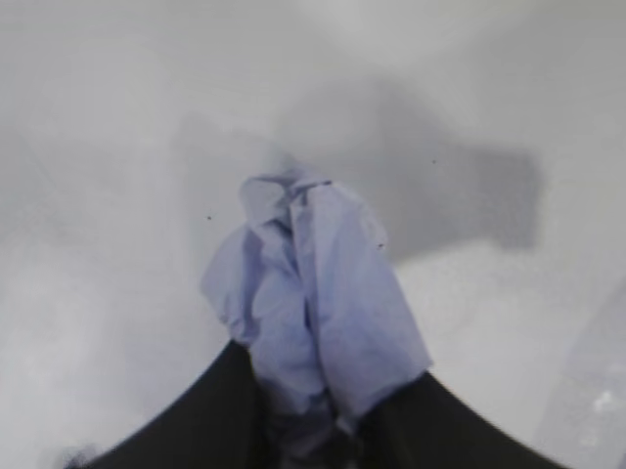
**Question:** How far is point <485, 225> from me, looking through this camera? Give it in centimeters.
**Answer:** About 12.6 cm.

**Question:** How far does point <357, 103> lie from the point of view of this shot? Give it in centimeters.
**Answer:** About 11.8 cm.

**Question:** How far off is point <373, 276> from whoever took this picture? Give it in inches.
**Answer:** About 3.5 in.

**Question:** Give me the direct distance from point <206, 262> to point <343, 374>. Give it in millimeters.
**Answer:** About 60 mm.

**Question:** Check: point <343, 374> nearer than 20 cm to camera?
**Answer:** Yep.

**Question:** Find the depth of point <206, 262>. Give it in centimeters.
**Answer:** About 13.0 cm.

